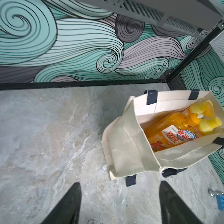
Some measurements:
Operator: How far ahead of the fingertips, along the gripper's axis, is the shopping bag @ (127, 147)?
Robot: Approx. 0.174 m
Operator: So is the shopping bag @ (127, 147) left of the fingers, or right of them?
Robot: Right
